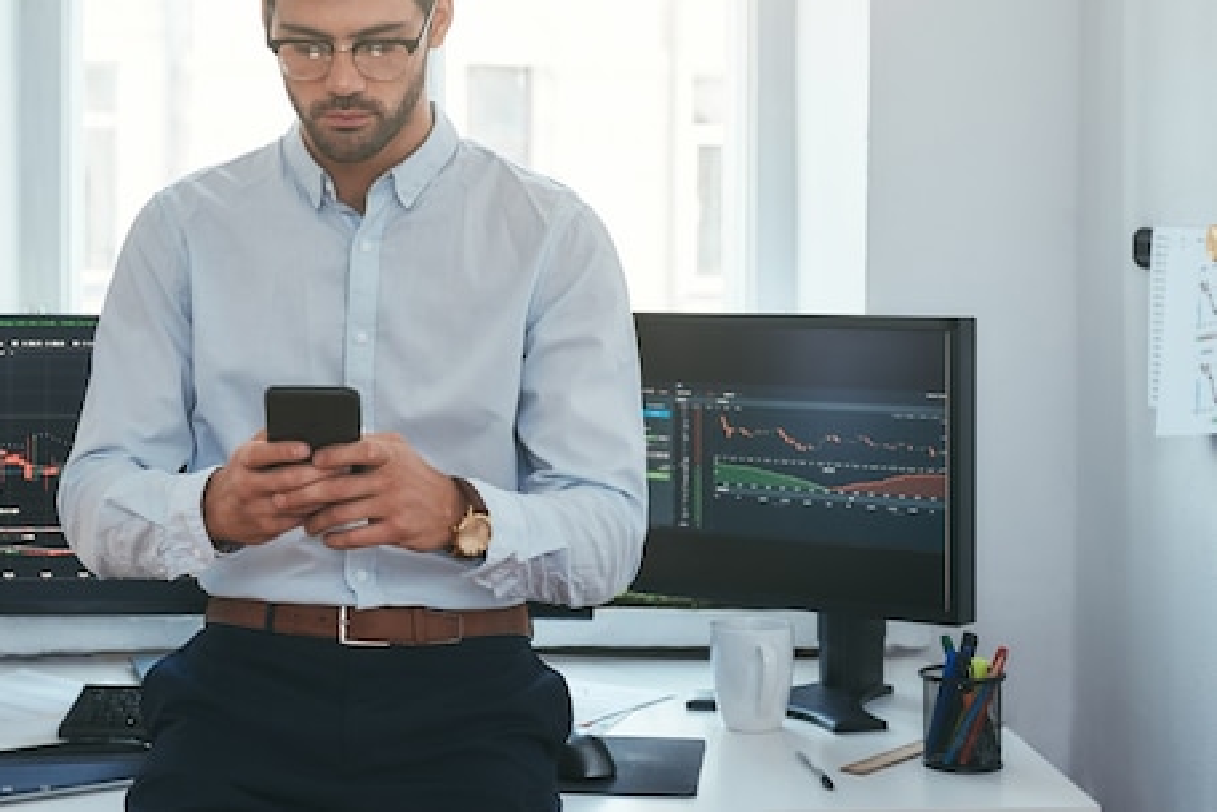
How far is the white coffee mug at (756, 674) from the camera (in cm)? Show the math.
Edges: (751, 617), (751, 734)
True span parallel to the image plane ≈ 13.3 cm
Span in pixels = 734 - 617 = 117 px
Focal length ≈ 1920 px
Depth = focal length * true span / span in pixels = 1920 * 13.3 / 117 = 218.3 cm
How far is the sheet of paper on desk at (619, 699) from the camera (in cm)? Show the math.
Edges: (567, 683), (674, 696)
True span parallel to the image plane ≈ 13.1 cm
Span in pixels = sqrt((674 - 567)^2 + (696 - 683)^2) = 108 px
Depth = focal length * true span / span in pixels = 1920 * 13.1 / 108 = 232.9 cm
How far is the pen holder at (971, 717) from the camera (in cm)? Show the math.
Edges: (940, 668), (941, 771)
True span parallel to the image plane ≈ 10.9 cm
Span in pixels = sqrt((941 - 940)^2 + (771 - 668)^2) = 103 px
Depth = focal length * true span / span in pixels = 1920 * 10.9 / 103 = 203.2 cm
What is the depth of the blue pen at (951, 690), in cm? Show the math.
Edges: (965, 631), (940, 763)
True span parallel to the image plane ≈ 14.2 cm
Span in pixels = sqrt((965 - 940)^2 + (763 - 631)^2) = 134 px
Depth = focal length * true span / span in pixels = 1920 * 14.2 / 134 = 203.5 cm
